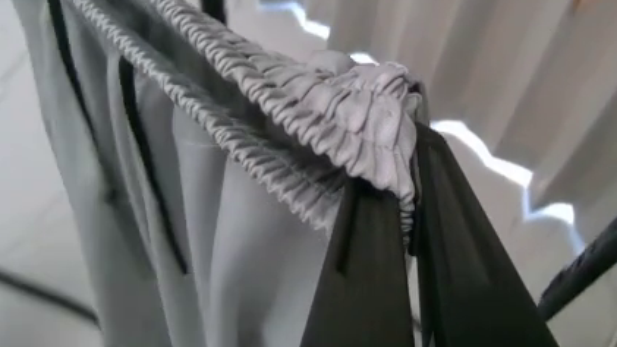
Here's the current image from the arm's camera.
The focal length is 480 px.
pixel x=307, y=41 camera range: 1670 millimetres.
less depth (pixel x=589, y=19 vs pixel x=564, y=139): Pixel x=589, y=19.
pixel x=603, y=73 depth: 994 millimetres.
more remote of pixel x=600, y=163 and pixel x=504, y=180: Pixel x=504, y=180.
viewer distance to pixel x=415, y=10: 1334 millimetres.
